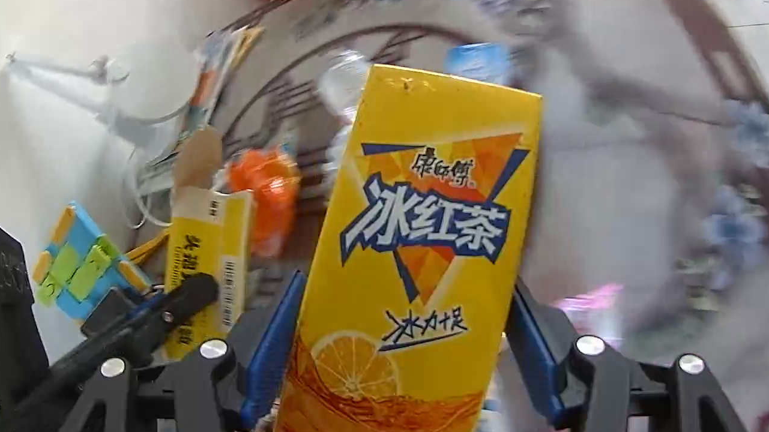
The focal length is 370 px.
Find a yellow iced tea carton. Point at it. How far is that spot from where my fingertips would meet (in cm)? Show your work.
Where the fingertips would meet: at (404, 282), depth ≈ 12.9 cm
Yellow iced tea carton: at (423, 255), depth ≈ 9.2 cm
Forward = object depth − fingertip depth = 9.2 − 12.9 = -3.7 cm
Right of the fingertips ≈ 0.4 cm
Down from the fingertips ≈ -1.8 cm
Total distance = √(forward² + right² + down²) = √((-3.7)² + 0.4² + (-1.8)²) = 4.1 cm
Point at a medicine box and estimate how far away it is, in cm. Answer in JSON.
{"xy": [207, 249], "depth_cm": 19.1}
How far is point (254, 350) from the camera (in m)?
0.074
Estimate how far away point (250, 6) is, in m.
0.910
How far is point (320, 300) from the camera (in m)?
0.092
